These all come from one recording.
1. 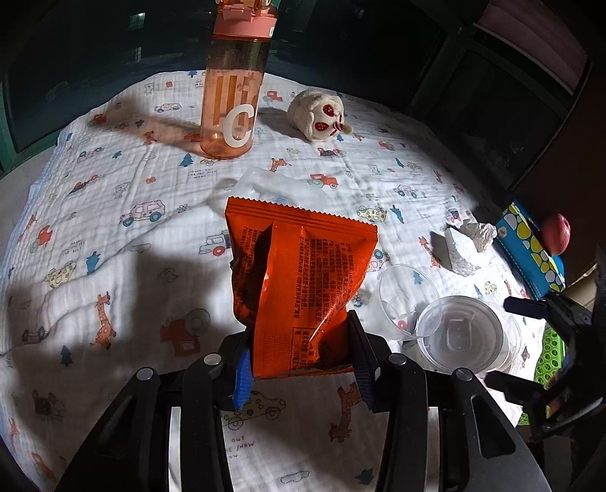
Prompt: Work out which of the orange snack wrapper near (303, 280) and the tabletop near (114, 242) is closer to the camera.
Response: the orange snack wrapper

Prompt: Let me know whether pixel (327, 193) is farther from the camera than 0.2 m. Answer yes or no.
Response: yes

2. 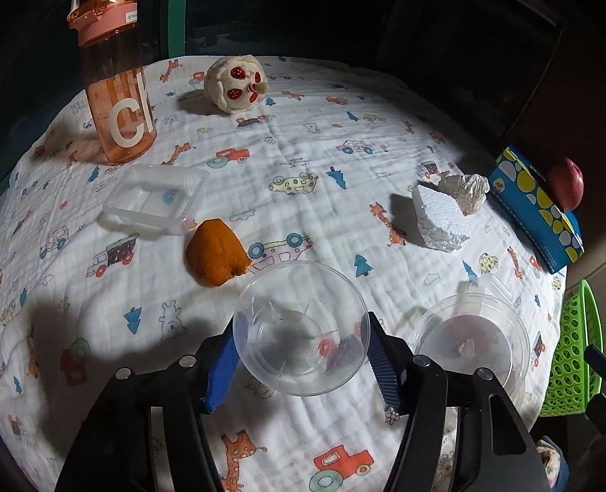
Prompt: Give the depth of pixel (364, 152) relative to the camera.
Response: 0.263 m

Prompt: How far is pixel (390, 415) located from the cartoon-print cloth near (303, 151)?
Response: 0.260 m

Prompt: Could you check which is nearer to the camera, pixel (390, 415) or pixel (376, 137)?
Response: pixel (390, 415)

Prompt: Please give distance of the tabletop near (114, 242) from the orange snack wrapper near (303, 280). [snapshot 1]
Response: 0.197 m

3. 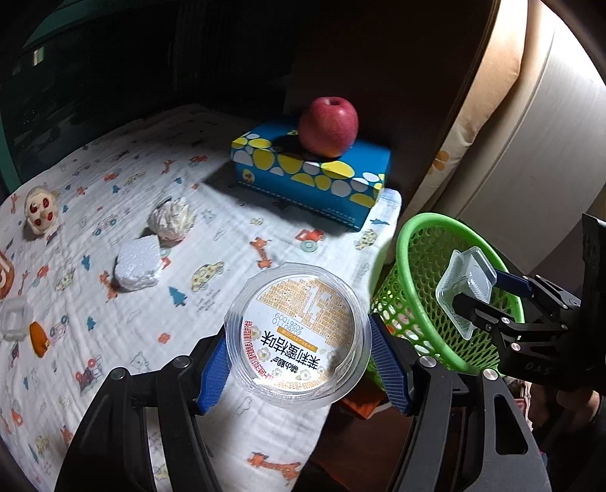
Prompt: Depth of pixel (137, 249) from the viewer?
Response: 0.236 m

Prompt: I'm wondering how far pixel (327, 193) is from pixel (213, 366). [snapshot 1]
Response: 0.249 m

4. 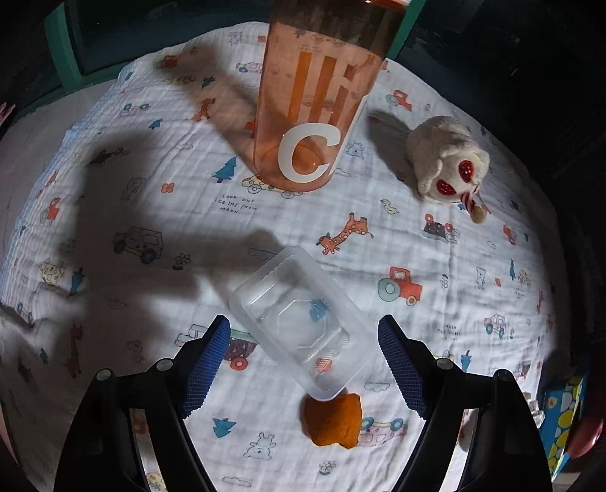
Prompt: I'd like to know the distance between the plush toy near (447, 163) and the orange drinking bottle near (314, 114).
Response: 0.135 m

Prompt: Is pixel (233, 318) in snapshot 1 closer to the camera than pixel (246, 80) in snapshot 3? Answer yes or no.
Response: yes

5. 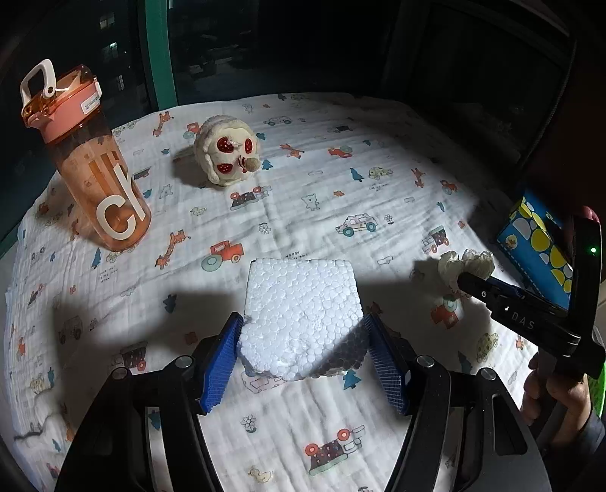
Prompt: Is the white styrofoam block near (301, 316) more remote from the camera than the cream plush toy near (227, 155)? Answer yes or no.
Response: no

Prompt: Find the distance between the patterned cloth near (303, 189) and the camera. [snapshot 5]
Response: 0.293 m

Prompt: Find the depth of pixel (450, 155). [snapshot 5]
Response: 0.411 m

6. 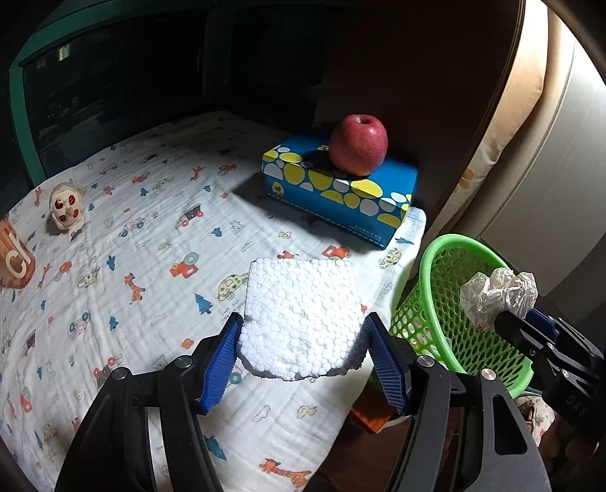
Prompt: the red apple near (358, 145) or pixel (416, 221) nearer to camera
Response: the red apple near (358, 145)

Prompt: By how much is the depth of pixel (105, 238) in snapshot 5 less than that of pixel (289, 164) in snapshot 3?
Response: 0.100 m

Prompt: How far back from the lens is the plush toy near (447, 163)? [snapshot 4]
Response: 0.169 m

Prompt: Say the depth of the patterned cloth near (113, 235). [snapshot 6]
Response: 0.291 m

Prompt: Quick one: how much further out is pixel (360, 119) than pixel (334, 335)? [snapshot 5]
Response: 0.331 m

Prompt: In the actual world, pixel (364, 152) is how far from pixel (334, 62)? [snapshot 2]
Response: 0.429 m

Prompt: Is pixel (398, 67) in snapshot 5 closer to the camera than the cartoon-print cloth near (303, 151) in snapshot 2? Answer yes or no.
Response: no

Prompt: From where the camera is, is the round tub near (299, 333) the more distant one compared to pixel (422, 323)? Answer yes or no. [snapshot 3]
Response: no

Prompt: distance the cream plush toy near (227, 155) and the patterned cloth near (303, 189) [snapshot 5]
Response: 0.106 m

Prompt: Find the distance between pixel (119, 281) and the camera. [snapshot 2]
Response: 0.138 m

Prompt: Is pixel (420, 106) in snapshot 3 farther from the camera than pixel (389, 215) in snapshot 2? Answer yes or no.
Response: yes

